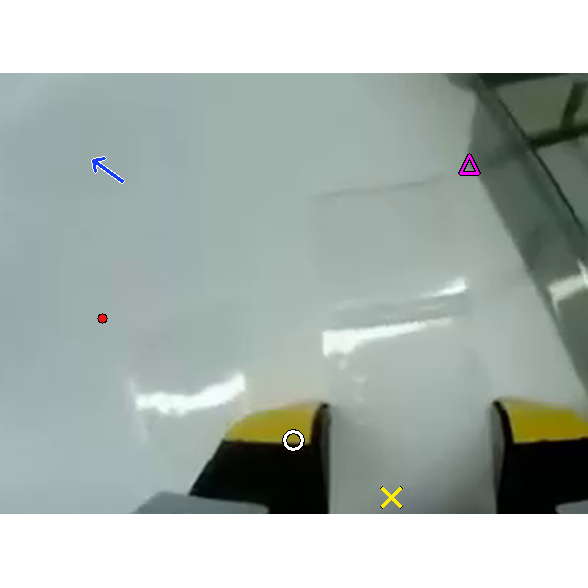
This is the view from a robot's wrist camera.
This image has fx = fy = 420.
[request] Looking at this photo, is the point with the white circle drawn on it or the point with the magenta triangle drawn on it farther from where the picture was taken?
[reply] The point with the magenta triangle drawn on it.
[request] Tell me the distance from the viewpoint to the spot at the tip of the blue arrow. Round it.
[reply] 8 in.
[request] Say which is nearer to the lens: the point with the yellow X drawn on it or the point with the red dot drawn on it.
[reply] The point with the yellow X drawn on it.
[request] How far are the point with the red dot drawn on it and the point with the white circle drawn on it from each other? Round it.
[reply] 5 in.
